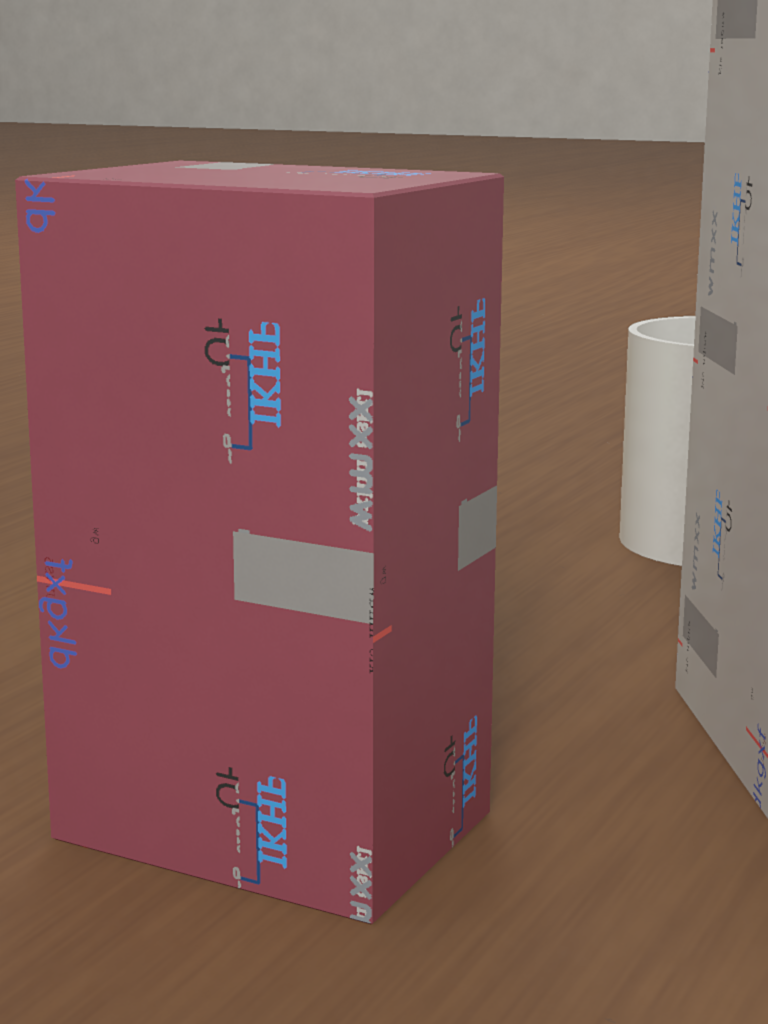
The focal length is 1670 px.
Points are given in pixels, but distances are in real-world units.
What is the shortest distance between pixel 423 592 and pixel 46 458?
0.094m

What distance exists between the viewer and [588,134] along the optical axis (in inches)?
145.88

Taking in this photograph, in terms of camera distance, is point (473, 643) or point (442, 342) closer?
point (442, 342)

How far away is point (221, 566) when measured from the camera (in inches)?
14.79

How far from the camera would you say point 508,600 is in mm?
605

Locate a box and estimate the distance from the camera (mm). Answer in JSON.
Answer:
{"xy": [266, 516], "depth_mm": 367}

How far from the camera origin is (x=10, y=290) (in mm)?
1370

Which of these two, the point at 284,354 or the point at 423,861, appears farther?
the point at 423,861

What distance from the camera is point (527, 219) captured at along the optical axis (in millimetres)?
1955

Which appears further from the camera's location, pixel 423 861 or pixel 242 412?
pixel 423 861

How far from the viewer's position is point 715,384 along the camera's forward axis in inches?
18.54

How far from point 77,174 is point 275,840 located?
161mm

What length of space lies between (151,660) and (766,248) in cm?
18.6

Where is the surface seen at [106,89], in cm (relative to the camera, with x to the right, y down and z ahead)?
(-71.0, -108.2, 426.4)

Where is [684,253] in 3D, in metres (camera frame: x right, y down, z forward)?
(0.295, -0.254, 1.635)

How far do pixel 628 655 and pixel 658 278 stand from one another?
953 millimetres

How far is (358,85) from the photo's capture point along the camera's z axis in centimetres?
393.5

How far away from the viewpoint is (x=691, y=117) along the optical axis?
359.1cm
